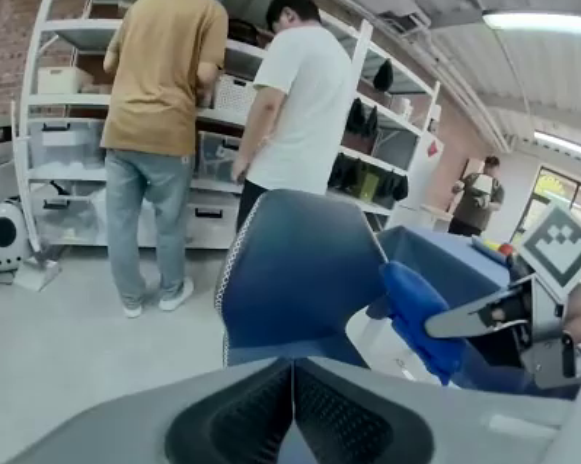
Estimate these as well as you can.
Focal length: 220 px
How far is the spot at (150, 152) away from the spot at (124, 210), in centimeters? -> 27.0
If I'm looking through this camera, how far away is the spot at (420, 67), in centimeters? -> 221.5
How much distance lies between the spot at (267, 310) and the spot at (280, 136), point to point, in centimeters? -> 69.4
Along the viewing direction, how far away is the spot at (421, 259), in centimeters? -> 56.2
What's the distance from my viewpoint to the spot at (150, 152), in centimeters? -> 71.5
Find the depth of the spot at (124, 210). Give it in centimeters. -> 77.8
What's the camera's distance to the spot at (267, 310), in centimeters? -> 46.3
